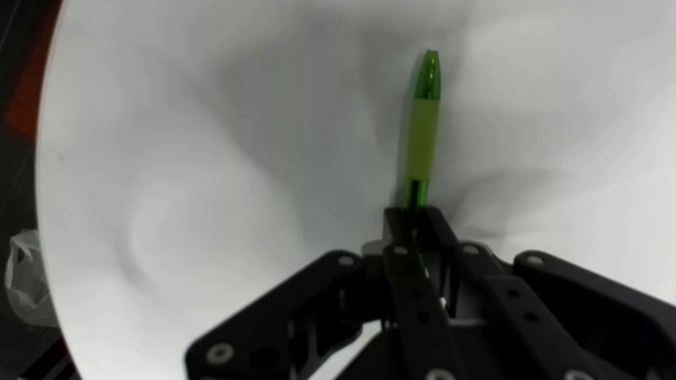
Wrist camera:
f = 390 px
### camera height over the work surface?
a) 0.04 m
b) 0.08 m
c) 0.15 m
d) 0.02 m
c)

